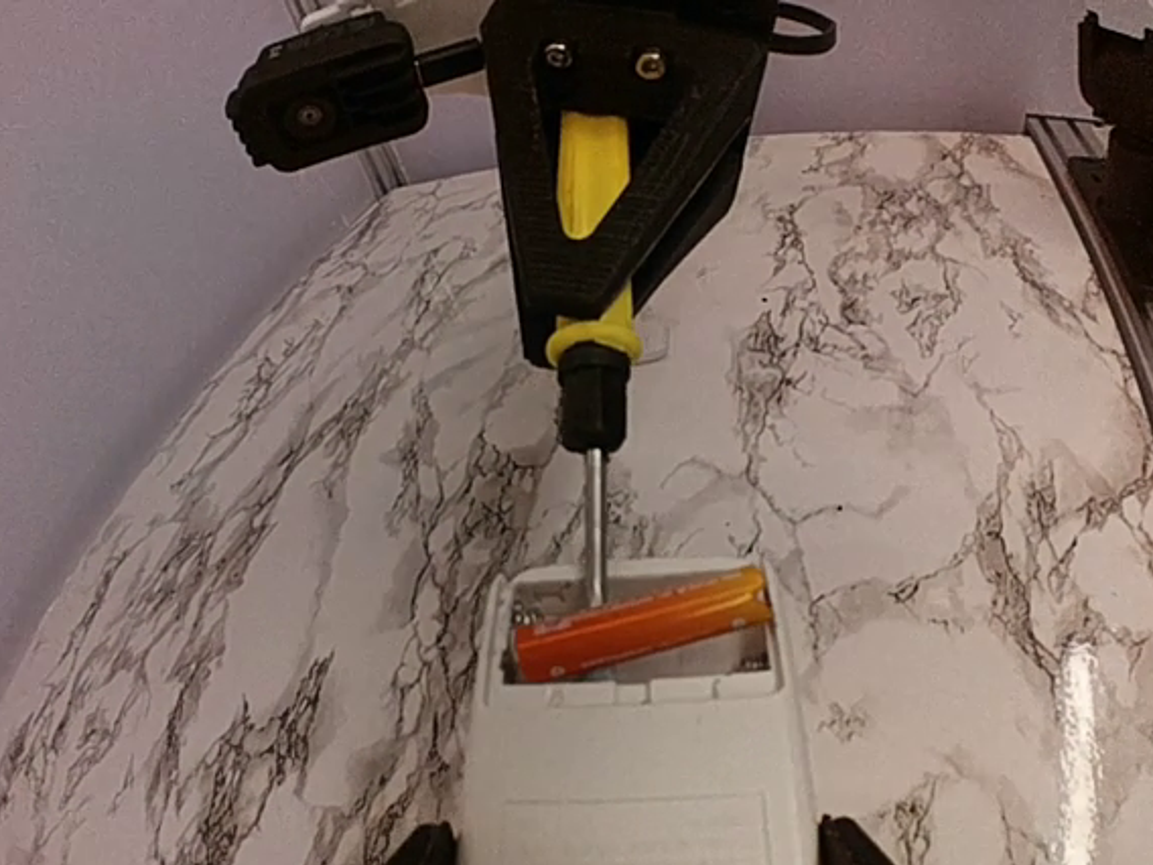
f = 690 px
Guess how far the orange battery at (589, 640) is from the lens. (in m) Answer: 0.11 meters.
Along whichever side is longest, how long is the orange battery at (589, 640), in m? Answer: 0.04 meters.
